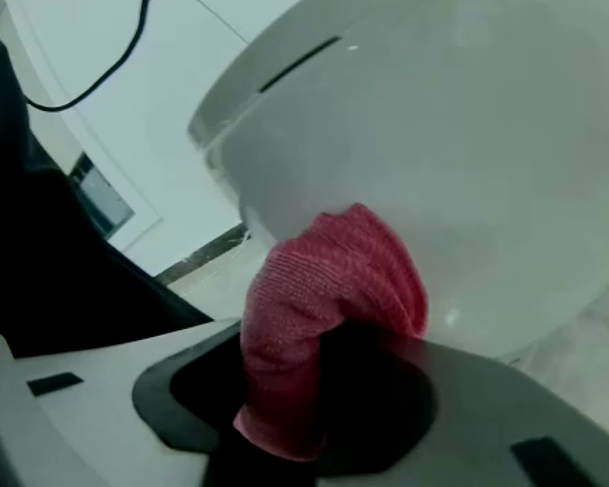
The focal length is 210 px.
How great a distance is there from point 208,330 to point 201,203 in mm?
932

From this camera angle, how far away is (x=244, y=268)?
2.974 ft

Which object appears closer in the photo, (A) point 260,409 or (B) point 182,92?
(A) point 260,409

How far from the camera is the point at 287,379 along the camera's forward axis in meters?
0.08

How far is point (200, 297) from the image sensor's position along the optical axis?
0.95 meters

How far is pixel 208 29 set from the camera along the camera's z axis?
0.51m

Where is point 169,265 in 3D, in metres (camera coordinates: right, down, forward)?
(-0.735, 0.136, 1.030)

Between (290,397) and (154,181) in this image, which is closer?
(290,397)

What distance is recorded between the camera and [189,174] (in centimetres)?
80.8

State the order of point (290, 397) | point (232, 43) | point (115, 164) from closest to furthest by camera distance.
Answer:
point (290, 397)
point (232, 43)
point (115, 164)

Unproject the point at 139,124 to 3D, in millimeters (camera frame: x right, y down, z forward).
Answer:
(-711, -503, 663)

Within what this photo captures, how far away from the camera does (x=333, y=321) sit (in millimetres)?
78

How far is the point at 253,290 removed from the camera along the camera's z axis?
0.08 meters

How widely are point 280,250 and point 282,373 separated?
4.9cm

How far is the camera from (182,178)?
0.81 meters

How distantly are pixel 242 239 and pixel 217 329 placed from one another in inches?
36.76

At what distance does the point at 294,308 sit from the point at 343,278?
2.1 cm

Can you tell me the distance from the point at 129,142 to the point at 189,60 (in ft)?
1.49

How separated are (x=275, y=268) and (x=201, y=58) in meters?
0.94

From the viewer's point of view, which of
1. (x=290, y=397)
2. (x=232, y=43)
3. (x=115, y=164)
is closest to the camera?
(x=290, y=397)

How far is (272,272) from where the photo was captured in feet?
0.26

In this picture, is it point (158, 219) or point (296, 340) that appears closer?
point (296, 340)

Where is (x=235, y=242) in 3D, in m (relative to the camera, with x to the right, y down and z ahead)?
(-0.336, -0.003, 0.987)
